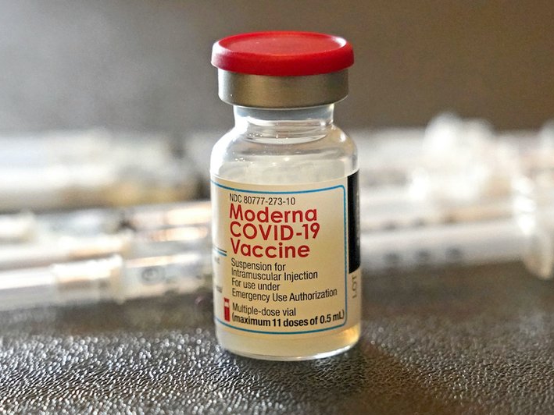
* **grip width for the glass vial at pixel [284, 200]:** 23 mm
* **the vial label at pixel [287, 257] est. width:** 24 mm
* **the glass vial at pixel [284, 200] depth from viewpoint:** 223 mm
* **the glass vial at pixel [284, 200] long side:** 52 mm
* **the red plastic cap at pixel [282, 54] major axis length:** 22 mm
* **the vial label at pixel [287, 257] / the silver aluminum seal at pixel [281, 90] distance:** 27 mm
